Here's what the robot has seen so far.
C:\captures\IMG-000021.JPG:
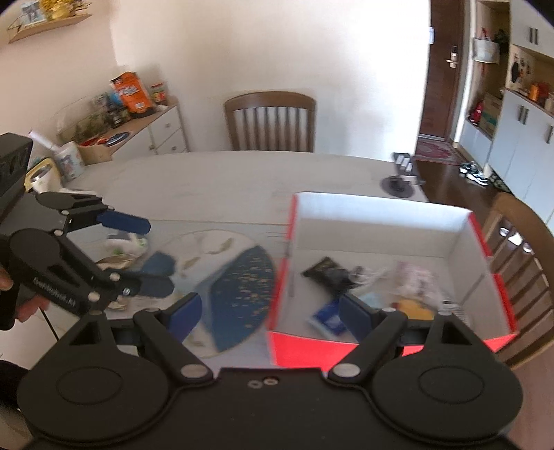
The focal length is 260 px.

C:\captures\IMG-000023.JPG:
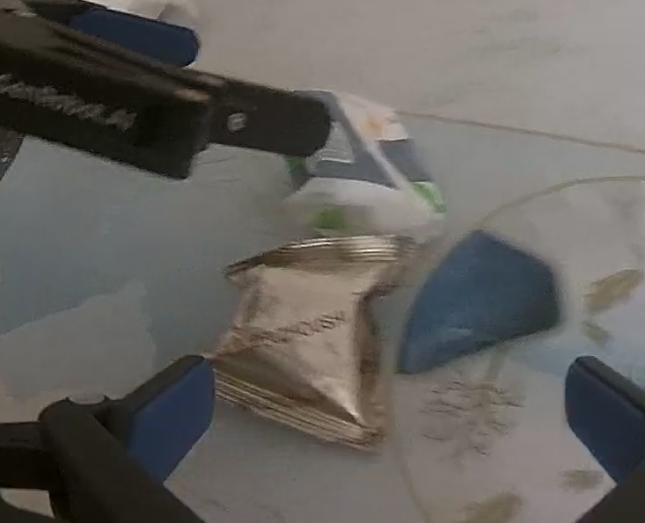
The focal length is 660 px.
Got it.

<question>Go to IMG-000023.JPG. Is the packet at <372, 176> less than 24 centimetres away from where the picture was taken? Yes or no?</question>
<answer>No.</answer>
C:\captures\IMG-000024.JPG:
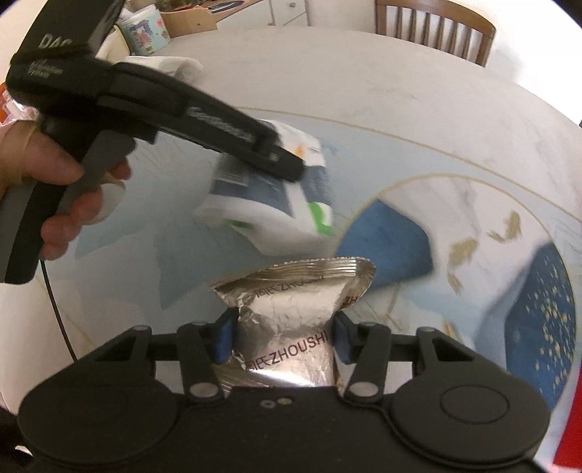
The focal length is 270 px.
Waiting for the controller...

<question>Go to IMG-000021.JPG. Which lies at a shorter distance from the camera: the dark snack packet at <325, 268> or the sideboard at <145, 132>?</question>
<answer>The dark snack packet.</answer>
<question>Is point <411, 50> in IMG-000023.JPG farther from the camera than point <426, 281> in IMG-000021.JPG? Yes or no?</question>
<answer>Yes.</answer>
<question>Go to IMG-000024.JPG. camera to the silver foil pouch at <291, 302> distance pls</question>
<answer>12.4 centimetres.</answer>
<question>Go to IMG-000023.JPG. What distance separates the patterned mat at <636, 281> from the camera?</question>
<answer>30.8 centimetres.</answer>
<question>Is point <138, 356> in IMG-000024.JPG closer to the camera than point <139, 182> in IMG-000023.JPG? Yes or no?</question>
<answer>Yes.</answer>
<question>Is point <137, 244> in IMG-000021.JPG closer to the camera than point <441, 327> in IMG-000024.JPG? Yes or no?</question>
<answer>No.</answer>
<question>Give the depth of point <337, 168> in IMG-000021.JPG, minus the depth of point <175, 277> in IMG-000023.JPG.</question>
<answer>22.9 centimetres.</answer>
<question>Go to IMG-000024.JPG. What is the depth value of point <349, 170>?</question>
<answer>22.3 centimetres.</answer>
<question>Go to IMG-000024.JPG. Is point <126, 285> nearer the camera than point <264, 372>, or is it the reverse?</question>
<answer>Point <264, 372>.</answer>
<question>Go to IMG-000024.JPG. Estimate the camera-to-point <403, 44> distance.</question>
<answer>33.7 centimetres.</answer>
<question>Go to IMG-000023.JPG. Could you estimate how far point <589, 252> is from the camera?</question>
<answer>32.6 centimetres.</answer>
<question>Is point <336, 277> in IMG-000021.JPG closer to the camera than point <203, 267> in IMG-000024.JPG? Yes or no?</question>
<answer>No.</answer>
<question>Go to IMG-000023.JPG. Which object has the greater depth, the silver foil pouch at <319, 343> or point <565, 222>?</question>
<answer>Point <565, 222>.</answer>
